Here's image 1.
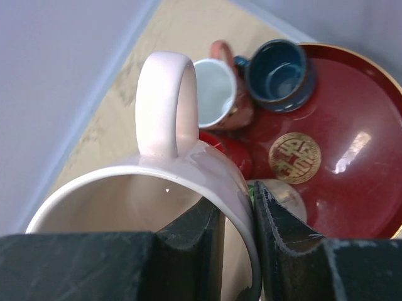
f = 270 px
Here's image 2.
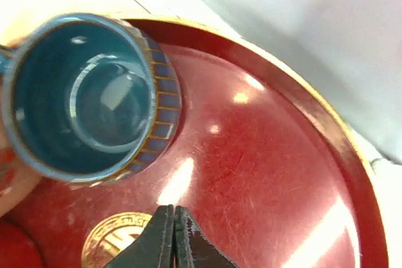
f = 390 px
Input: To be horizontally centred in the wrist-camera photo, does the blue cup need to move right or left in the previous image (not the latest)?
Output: Left
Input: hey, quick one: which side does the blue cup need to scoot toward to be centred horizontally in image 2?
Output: Right
